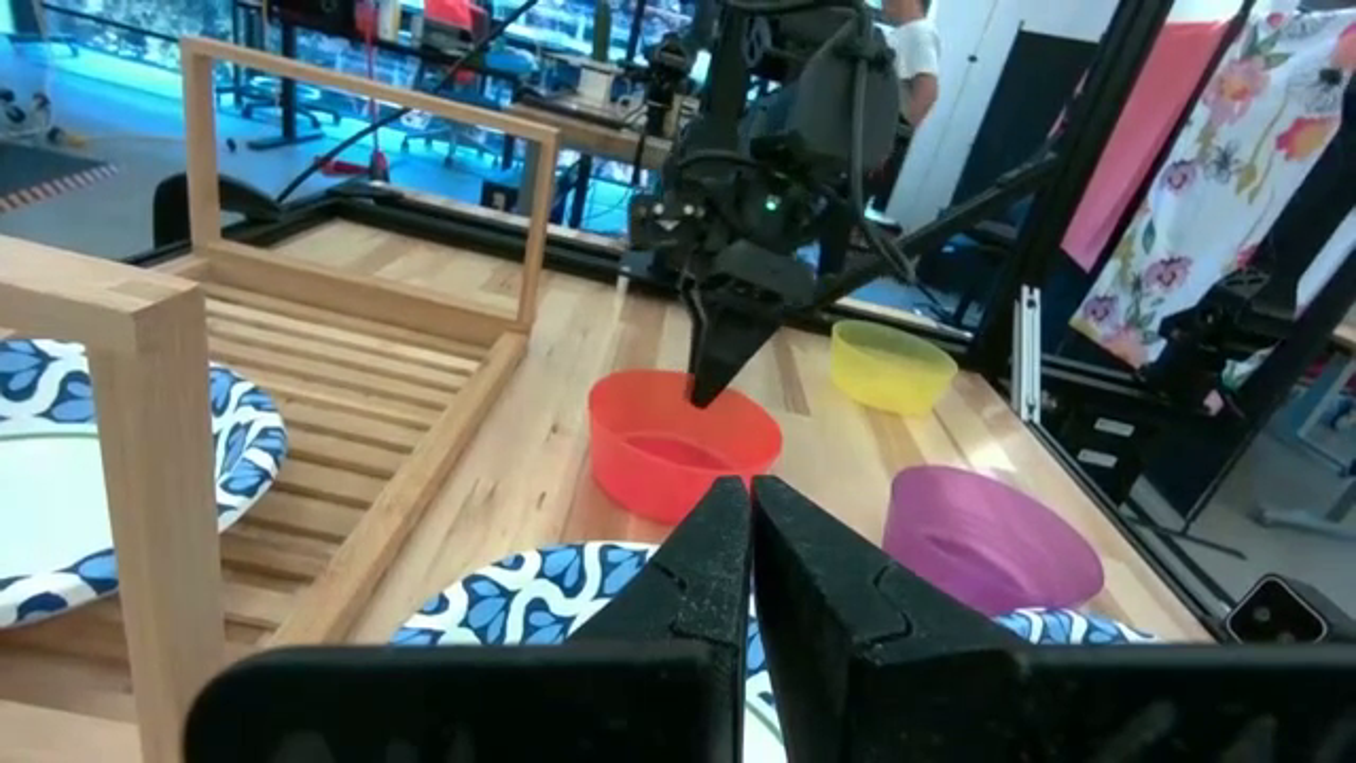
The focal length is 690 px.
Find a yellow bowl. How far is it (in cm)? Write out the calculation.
Position in the image: (893, 369)
Endpoints: (832, 351), (945, 388)
Apparent size = sqrt((945 - 832)^2 + (388 - 351)^2) = 119 px
Real size: about 10.9 cm
Depth = focal length * real size / apparent size = 690 * 10.9 / 119 = 63.2 cm
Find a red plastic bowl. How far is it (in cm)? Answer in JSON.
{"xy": [670, 467], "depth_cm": 37.2}
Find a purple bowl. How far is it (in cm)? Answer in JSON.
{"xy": [982, 541], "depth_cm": 42.6}
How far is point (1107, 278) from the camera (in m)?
3.743
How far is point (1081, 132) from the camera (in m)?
0.691
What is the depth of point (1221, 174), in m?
3.216
